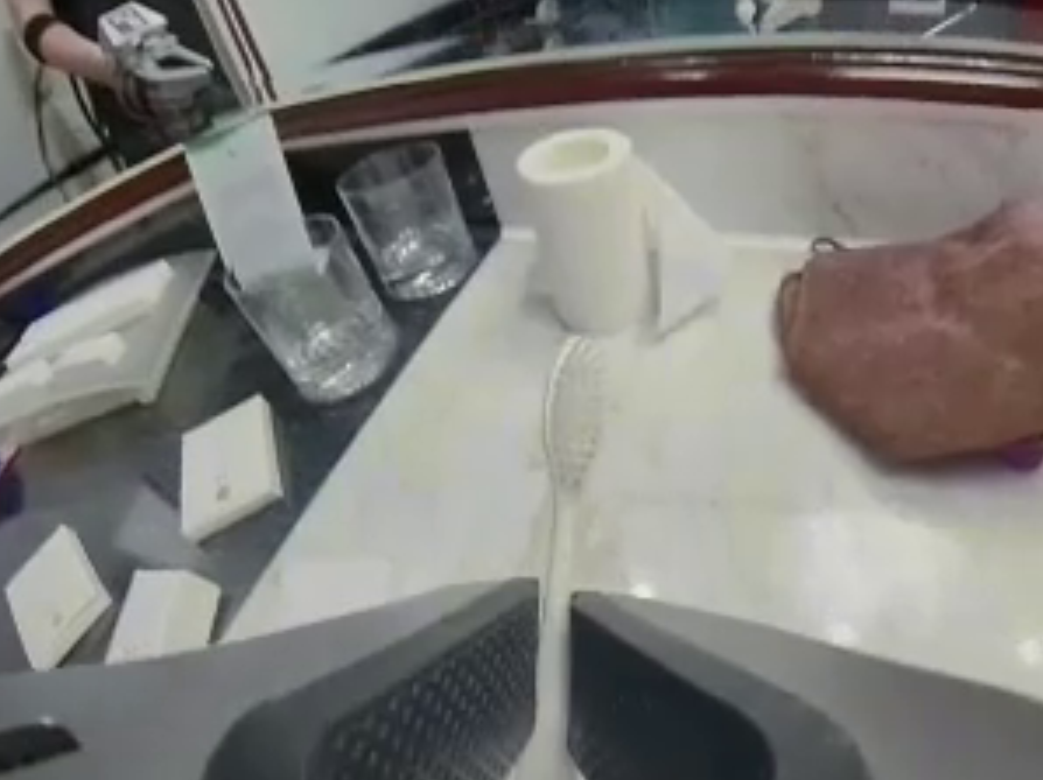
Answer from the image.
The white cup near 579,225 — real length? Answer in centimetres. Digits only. 11.7
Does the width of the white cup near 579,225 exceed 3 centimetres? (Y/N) Y.
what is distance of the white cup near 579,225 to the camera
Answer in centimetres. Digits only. 27.2
